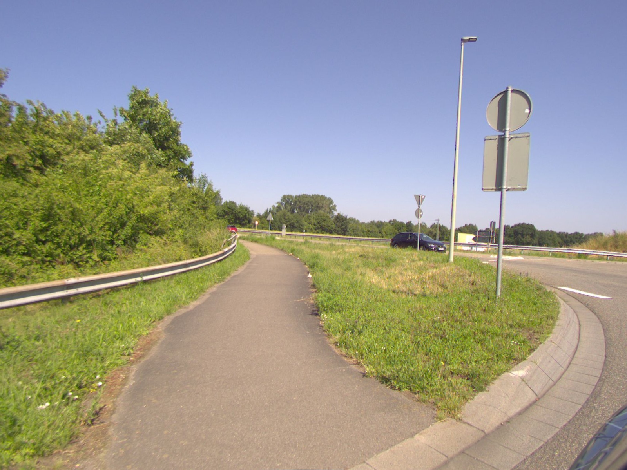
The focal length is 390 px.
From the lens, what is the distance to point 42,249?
8.22 meters

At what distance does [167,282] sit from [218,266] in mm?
3191

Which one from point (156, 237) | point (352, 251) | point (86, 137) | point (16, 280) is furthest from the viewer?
point (352, 251)

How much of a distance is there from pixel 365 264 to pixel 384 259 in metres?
2.01

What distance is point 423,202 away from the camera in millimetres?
23257

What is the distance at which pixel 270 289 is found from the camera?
929 cm

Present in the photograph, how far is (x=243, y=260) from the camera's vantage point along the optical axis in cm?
1625

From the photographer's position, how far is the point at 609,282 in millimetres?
11393

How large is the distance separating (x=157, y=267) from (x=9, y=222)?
3186 millimetres

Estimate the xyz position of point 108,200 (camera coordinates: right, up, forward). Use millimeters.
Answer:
(-5597, 903, 10493)

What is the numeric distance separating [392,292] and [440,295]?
5.10 feet

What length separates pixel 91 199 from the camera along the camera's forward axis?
11.4 meters

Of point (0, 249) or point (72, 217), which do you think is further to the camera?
point (72, 217)

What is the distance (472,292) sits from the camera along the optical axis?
7.32 meters

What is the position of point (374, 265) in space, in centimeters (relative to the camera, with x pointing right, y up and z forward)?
(260, -127, 1680)

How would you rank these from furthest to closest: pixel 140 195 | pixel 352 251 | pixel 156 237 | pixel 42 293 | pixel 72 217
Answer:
pixel 352 251, pixel 140 195, pixel 156 237, pixel 72 217, pixel 42 293

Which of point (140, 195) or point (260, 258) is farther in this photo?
point (260, 258)

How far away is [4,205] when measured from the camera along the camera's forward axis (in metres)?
8.47

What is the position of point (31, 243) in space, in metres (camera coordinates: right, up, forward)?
(-6.00, -0.18, 8.16)

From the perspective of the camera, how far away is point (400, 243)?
92.7ft

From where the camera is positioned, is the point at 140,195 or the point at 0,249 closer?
the point at 0,249

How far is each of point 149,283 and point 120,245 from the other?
3574 millimetres

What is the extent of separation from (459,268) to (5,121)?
15.3 m
